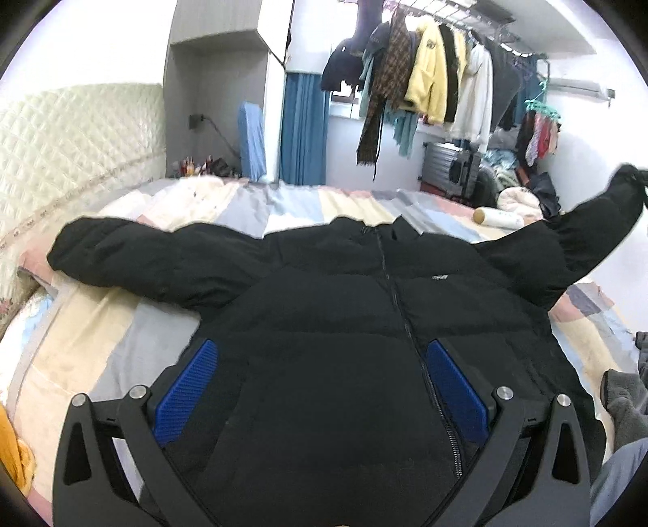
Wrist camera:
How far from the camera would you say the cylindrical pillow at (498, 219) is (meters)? That's 0.808 m.
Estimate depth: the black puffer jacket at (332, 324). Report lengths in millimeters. I'd estimate 298 mm.
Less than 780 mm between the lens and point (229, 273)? Yes.
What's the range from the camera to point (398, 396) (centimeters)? Estimated at 21.1 cm.
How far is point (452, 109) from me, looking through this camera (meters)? About 0.990 m.
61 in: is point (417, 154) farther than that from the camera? Yes.
